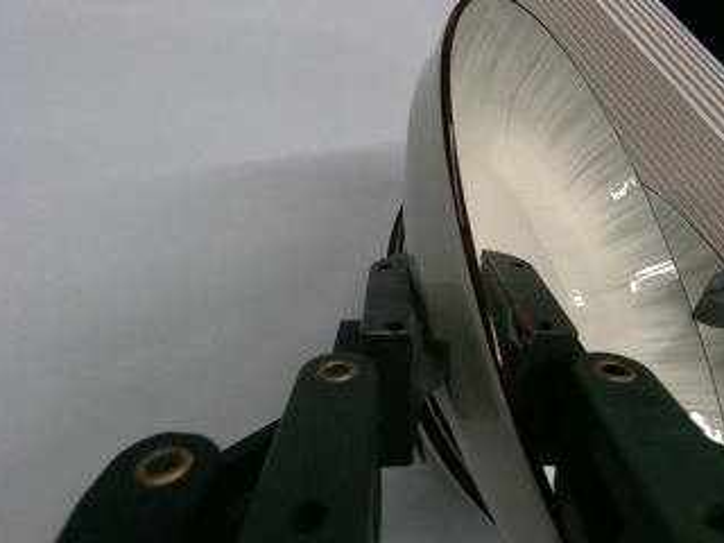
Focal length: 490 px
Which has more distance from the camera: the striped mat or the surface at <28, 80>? The striped mat.
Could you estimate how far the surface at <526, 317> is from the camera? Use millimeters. Roughly 79 mm.
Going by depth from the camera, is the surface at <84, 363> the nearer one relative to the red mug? Not visible.
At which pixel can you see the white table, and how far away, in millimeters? <145, 170>, 190 mm
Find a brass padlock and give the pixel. Brass padlock not found.
